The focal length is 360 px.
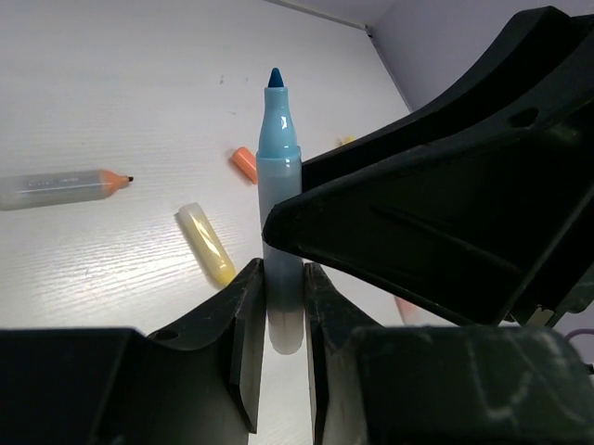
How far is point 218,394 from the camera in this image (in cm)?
5.7

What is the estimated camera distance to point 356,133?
615 mm

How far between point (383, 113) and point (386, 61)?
0.244 m

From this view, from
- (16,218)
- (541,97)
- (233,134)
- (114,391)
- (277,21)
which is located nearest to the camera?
(114,391)

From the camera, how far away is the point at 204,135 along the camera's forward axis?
42.4 centimetres

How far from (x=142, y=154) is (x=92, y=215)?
0.281ft

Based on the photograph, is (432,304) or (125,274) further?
(125,274)

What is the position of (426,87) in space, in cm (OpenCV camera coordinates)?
(28.2, -31.3, 80.4)

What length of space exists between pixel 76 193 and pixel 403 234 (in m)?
0.298

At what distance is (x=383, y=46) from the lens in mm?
865

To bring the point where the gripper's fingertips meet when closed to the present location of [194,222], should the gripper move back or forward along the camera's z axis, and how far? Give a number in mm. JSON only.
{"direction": "forward", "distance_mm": 208}

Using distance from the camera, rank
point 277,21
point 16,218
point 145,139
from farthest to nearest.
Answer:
point 277,21
point 145,139
point 16,218

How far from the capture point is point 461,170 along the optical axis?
0.101m

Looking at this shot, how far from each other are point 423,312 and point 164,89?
45.1cm

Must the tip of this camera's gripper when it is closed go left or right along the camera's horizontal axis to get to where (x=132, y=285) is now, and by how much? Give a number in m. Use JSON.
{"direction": "left", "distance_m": 0.138}

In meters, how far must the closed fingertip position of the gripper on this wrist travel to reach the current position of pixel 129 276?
0.217

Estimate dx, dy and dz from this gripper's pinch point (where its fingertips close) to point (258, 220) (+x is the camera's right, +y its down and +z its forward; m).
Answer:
(-0.042, -0.025, 0.269)

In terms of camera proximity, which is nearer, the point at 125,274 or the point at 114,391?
the point at 114,391

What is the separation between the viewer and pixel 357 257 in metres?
0.117

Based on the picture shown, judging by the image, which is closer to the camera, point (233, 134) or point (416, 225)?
point (416, 225)

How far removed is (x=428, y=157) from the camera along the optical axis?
10.2cm

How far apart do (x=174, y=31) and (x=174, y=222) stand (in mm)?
279

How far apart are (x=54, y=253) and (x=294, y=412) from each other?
0.966 ft

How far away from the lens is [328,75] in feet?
2.108

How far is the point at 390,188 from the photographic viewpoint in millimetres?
107

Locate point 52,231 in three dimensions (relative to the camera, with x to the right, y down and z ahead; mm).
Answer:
(-201, 3, 292)

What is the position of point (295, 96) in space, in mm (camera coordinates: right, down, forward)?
(-6, -203, 560)
